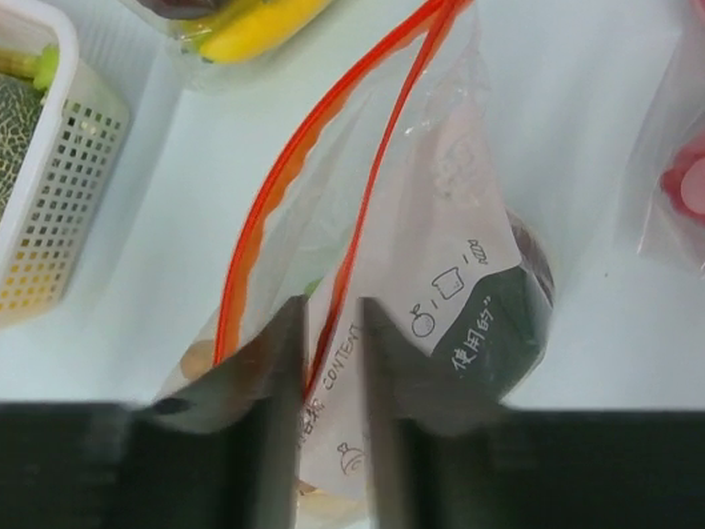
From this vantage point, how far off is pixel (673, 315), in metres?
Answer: around 0.298 m
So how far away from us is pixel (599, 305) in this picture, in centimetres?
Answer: around 31.1 cm
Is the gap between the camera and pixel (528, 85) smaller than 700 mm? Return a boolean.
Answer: true
